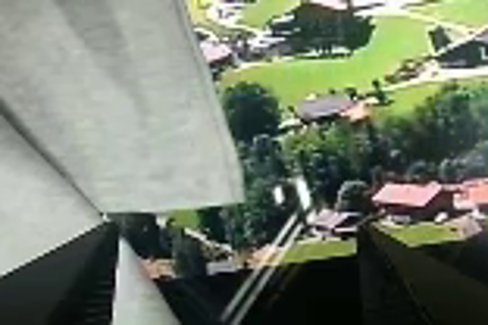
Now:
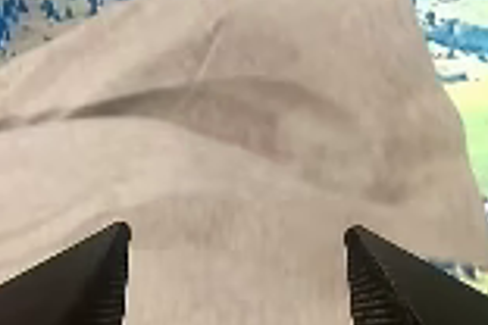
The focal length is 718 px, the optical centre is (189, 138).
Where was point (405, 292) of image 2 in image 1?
on the gripper
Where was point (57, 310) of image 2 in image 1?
on the gripper
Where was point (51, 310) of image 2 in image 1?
on the gripper
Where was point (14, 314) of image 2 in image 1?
on the gripper
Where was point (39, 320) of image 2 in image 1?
on the gripper
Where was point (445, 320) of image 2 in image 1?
on the gripper
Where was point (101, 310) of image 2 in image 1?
on the gripper
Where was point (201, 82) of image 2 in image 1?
out of view
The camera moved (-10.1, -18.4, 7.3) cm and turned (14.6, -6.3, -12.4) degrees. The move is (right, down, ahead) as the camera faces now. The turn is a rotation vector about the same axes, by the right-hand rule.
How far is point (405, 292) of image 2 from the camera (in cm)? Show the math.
In image 1: it moves with the camera, so can't triangulate
Depth by eye ≈ 13.0 cm
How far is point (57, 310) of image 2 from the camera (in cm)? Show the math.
In image 1: it moves with the camera, so can't triangulate
Depth by eye ≈ 12.2 cm
